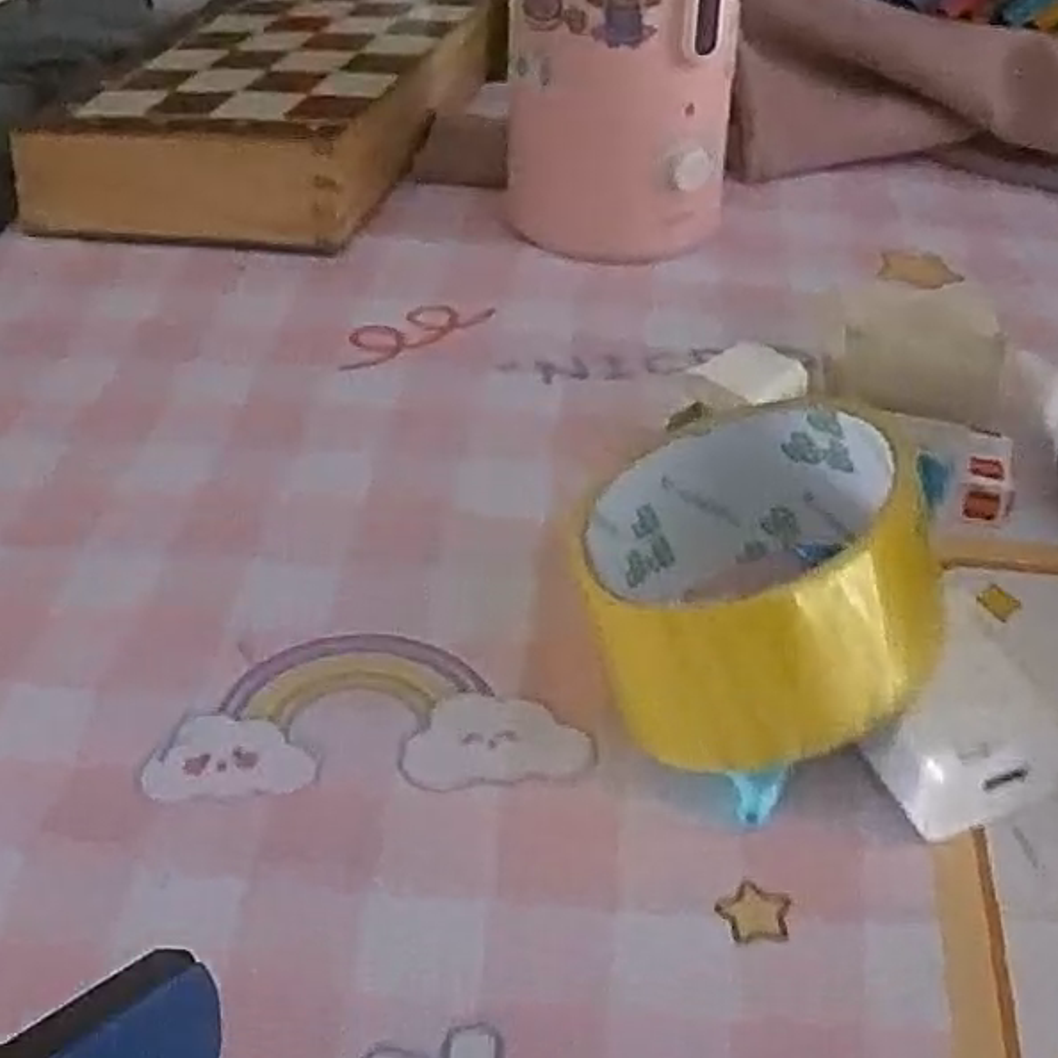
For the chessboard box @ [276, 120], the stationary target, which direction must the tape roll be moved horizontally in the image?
left
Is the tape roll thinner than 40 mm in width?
no
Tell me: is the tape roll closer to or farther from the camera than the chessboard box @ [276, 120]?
closer
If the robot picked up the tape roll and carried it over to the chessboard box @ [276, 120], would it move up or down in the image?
up
